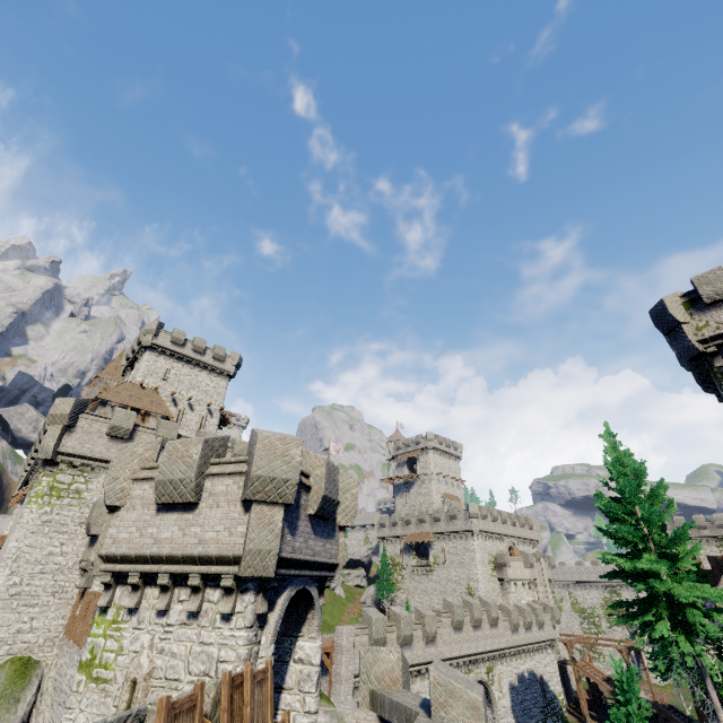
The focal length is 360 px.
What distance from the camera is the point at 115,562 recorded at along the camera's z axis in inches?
406

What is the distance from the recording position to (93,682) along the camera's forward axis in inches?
364

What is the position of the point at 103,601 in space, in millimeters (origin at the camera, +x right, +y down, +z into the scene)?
(-7180, 6677, 10055)

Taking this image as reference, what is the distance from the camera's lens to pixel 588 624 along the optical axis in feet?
219

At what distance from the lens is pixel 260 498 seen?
384 inches

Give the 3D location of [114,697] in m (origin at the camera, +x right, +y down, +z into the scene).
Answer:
(-6.09, 8.29, 8.91)

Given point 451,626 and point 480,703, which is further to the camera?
point 451,626

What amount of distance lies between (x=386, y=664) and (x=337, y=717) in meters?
1.97

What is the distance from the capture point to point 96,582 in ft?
66.3

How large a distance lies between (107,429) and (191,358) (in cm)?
1994

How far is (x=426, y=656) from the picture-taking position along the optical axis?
2855 centimetres

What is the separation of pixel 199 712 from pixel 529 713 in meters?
44.5

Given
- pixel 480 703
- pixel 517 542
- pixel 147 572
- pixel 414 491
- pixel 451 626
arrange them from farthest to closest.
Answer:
pixel 414 491 > pixel 517 542 > pixel 451 626 > pixel 147 572 > pixel 480 703

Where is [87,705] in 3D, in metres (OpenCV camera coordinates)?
(-6.83, 8.57, 9.01)

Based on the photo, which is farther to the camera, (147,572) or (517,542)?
(517,542)

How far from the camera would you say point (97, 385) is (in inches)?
1869

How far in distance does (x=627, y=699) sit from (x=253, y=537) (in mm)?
10516

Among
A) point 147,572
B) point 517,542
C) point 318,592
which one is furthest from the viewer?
point 517,542

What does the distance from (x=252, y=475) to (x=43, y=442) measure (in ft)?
69.7

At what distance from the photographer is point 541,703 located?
121 feet

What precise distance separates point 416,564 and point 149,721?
191 ft

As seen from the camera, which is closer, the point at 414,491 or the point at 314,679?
the point at 314,679

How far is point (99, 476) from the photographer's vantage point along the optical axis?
941 inches
